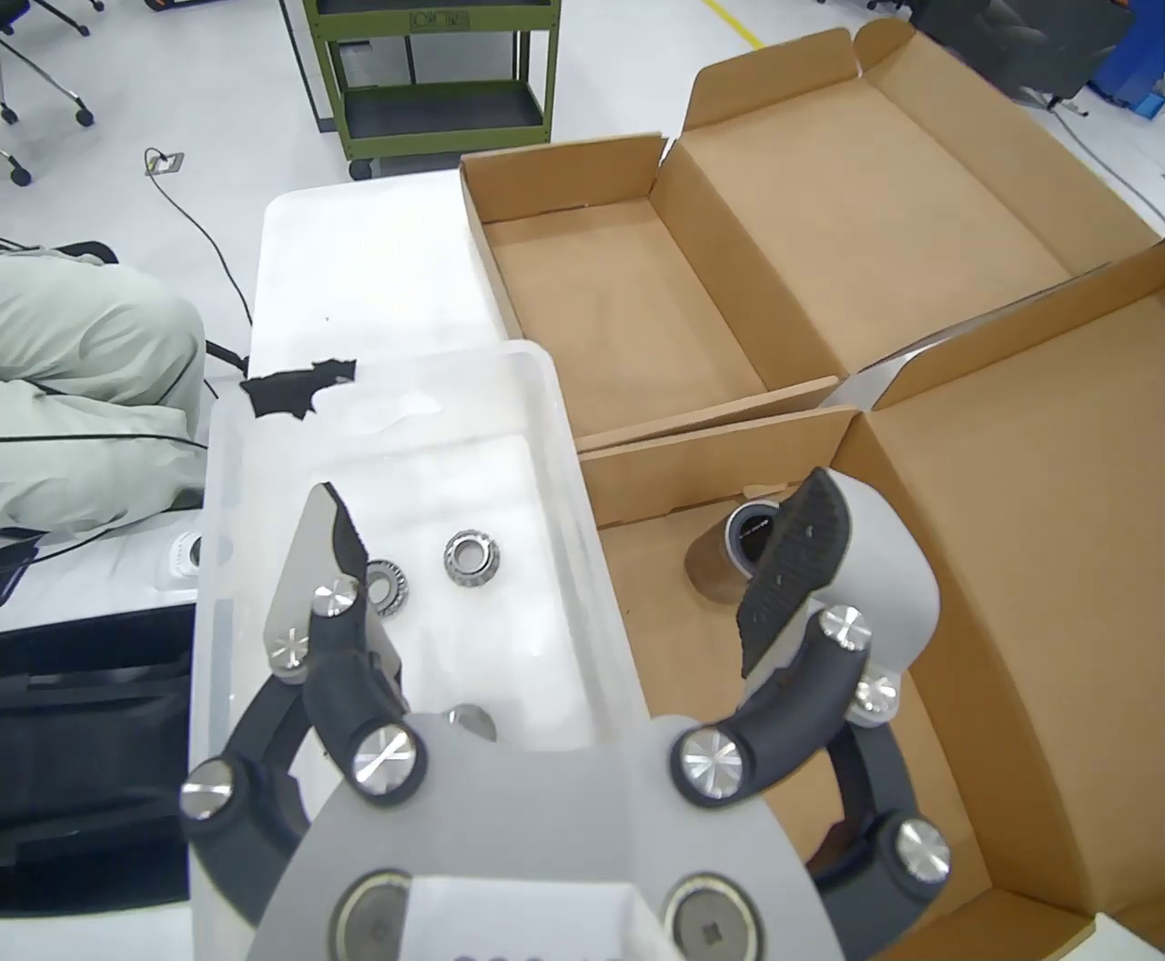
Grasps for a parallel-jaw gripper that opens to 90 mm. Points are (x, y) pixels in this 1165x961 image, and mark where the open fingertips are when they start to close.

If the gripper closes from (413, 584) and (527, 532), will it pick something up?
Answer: No

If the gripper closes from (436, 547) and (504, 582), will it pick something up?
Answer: Yes

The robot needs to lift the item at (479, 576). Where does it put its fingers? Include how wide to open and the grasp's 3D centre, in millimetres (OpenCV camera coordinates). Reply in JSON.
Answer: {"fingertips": [[439, 534], [509, 583]], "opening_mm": 61, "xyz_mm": [-66, 65, 302]}

